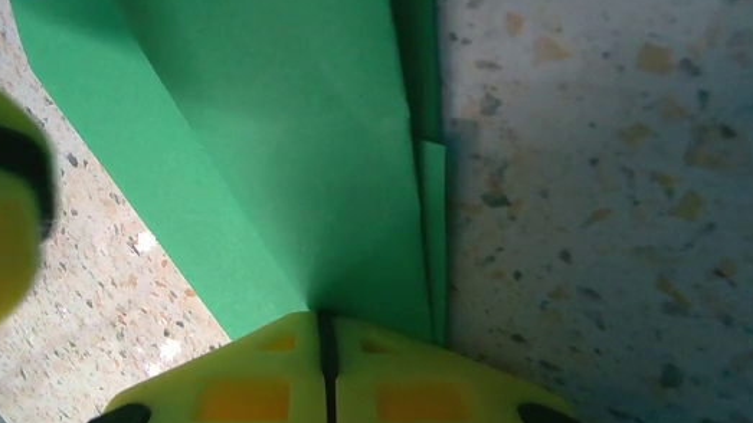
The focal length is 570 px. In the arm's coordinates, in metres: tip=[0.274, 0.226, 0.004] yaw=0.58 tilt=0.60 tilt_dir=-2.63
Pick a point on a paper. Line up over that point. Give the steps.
Paper: at (252, 43)
Spot straight below the gripper: (335, 341)
Offset right in the image ≈ -0.010 m
Offset up in the image ≈ 0.051 m
Image right, in the arm's axes = (cos(yaw), sin(yaw)) = (cos(0.58), sin(0.58)) = (0.836, 0.548)
Image up, in the arm's axes = (-sin(yaw), cos(yaw)) = (-0.548, 0.836)
Move = offset right × image right + offset up × image up = -0.010 × (0.836, 0.548) + 0.051 × (-0.548, 0.836) = (-0.036, 0.037) m
Target = tip + move = (0.274, 0.226) + (-0.036, 0.037) = (0.238, 0.263) m
Length of the move = √((-0.036)² + 0.037²) = 0.052 m
Lined up before moving (within 0.02 m)? 0.052 ≥ 0.02, so no
